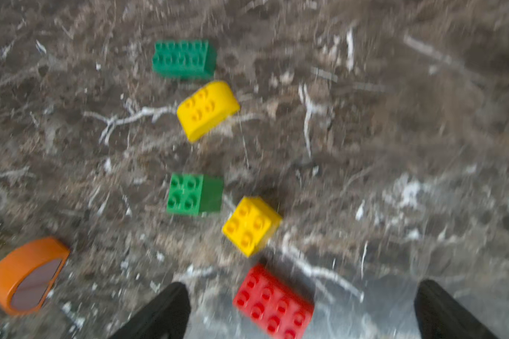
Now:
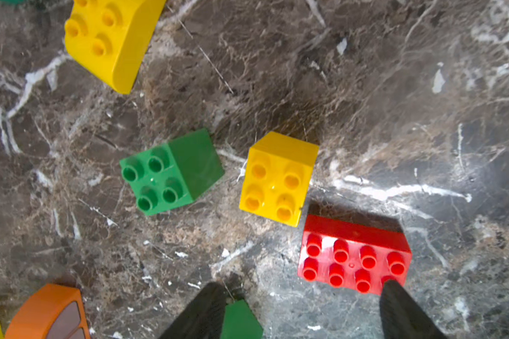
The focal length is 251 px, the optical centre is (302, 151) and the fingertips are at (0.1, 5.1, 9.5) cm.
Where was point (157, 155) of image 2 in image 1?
[194, 179]
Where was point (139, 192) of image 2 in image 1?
[171, 194]
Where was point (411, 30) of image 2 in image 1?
[352, 178]
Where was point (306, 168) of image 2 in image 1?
[267, 221]
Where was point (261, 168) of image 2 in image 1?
[244, 211]
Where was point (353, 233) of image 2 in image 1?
[280, 286]
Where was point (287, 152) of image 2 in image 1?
[261, 210]
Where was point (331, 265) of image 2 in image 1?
[257, 300]
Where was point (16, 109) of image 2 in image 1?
[124, 121]
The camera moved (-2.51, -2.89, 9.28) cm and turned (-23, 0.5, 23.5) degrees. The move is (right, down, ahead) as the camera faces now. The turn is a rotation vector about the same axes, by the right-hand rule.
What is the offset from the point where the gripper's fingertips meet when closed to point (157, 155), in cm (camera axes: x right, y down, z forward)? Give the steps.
In image 1: (194, 179)
Lens distortion: small, but non-square pixels can throw off triangulation
Depth by eye ≈ 12.3 cm
Right of the camera = (x − centre x) × depth / focal length = (157 − 302) × 12.3 / 251 = -7.1 cm
Down from the camera = (y − centre y) × depth / focal length = (155 − 151) × 12.3 / 251 = 0.2 cm
From the fingertips = (right, down, depth) − fingertips = (-7.1, 0.2, 12.3) − (0.1, 5.1, 9.5) = (-7.2, -4.9, 2.8) cm
Between the fingers? no
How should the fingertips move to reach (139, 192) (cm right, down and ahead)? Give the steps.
In image 1: (171, 194)
Lens distortion: small
Corrected for the turn = (171, 194) rotated by (23, -0.5, -23.5) degrees = (179, 143)
Parallax in y = 143 − 192 = -49 px
Pixels from centre = 143 − 151 = -8 px
Depth = (focal length × move down − pixels from centre × move ahead) / parallax = (251 × (-2.89) − (-8) × 9.28) / (-49) = (-725.39 − (-74.24)) / (-49) = -651.15 / (-49) = 13.3 cm
Right of the camera ≈ -8.7 cm
Down from the camera ≈ 2.0 cm
From the fingertips = (right, down, depth) − fingertips = (-8.7, 2.0, 13.3) − (0.1, 5.1, 9.5) = (-8.8, -3.1, 3.8) cm
Between the fingers? no
